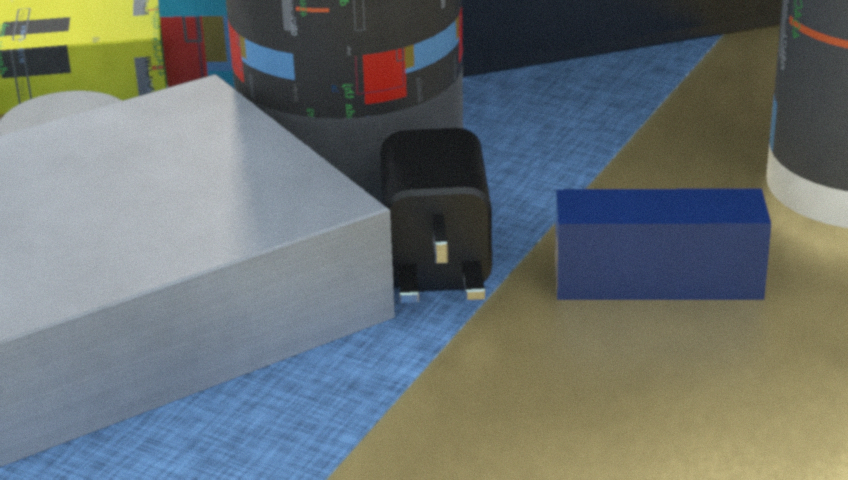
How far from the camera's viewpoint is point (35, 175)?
22.10 inches

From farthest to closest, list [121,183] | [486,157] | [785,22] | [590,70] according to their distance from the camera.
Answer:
[590,70]
[486,157]
[785,22]
[121,183]

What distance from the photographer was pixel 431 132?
0.586m

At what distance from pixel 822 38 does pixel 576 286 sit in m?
0.122

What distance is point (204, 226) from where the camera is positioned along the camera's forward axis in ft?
1.736

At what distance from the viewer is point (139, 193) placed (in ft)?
1.801

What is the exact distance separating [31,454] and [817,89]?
0.970 ft

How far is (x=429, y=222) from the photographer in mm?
556

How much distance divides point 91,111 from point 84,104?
0.046 meters

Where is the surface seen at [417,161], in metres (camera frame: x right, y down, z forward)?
(-0.002, -0.027, 0.568)

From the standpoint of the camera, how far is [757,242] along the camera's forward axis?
21.77 inches

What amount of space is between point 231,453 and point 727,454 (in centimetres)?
14.9

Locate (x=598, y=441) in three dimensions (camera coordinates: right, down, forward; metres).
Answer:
(0.053, 0.061, 0.501)

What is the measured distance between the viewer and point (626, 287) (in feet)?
1.851

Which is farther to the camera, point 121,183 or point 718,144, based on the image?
point 718,144

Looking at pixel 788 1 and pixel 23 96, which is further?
pixel 23 96

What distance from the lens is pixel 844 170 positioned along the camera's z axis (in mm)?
593
